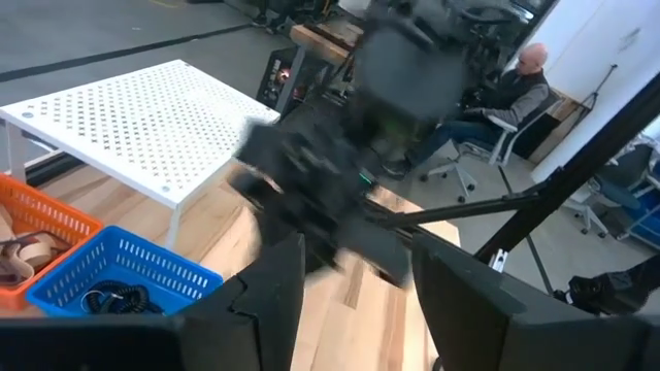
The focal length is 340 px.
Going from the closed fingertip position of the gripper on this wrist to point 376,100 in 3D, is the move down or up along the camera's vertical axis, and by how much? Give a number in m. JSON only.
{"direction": "up", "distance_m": 0.073}

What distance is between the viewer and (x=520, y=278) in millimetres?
2526

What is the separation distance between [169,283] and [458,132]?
220.8 cm

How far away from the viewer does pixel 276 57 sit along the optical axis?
252.5cm

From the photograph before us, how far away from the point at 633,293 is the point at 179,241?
82.2 cm

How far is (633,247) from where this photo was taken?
163.23 inches

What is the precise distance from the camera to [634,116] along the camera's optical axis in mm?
504

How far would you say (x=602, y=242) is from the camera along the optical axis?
3824mm

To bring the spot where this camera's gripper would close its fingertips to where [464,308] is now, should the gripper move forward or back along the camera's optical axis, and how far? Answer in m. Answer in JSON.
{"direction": "back", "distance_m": 0.036}

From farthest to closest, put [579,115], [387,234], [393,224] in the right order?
1. [579,115]
2. [393,224]
3. [387,234]

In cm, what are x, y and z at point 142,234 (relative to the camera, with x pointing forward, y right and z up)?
(47.7, -27.2, -6.6)

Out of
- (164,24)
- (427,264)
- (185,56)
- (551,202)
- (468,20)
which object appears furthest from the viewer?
(164,24)

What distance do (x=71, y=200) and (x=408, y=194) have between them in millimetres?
2449

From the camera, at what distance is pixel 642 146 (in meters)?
3.49

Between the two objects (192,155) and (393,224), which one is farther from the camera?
(393,224)

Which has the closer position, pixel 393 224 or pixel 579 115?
pixel 393 224

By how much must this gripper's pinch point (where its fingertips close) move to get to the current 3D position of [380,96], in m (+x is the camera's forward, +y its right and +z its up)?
(0.091, 0.019, 0.075)

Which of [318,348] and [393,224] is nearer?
[318,348]

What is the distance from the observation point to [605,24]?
3678 mm

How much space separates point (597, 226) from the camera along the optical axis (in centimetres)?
387.0

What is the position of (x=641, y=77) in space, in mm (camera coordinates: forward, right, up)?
(3729, 3492, 1251)

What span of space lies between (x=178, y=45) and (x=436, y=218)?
3.18m

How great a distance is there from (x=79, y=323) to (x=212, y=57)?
11.604 feet

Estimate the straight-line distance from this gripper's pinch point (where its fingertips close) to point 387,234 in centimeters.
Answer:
9.8

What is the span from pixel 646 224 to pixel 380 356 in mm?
4779

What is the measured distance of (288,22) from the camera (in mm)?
4441

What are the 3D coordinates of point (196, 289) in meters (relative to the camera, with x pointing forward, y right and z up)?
(0.422, -0.173, -0.128)
